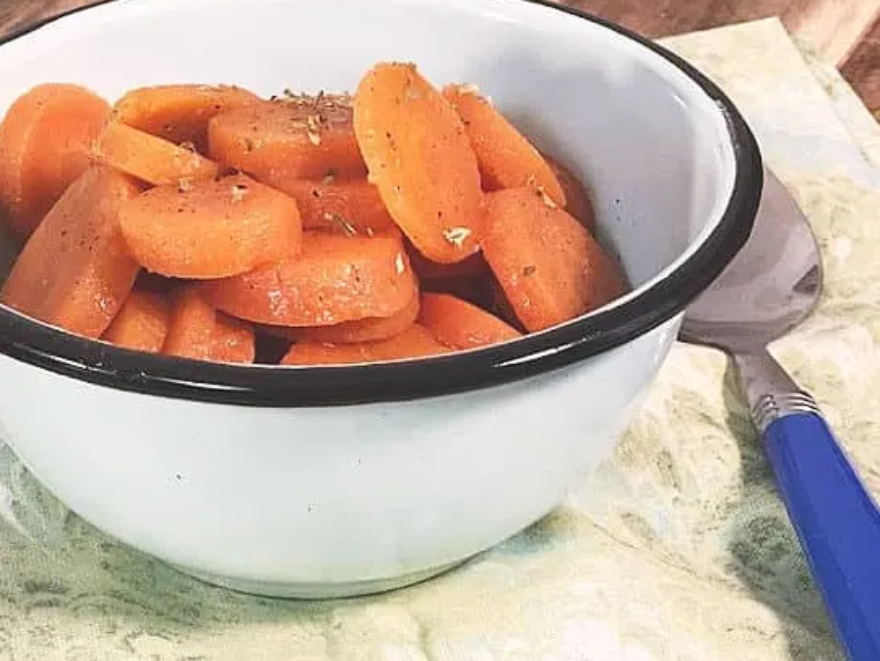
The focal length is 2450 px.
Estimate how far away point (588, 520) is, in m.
0.472
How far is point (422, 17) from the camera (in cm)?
52.0
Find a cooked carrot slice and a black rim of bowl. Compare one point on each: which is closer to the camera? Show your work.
Cooked carrot slice: pixel (322, 283), depth ≈ 42.7 cm
Black rim of bowl: pixel (304, 382), depth ≈ 38.8 cm
Depths: 38.8 < 42.7
Closer to the camera: black rim of bowl
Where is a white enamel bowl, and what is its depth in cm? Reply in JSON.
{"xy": [325, 424], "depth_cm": 39.6}
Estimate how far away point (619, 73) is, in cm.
49.4
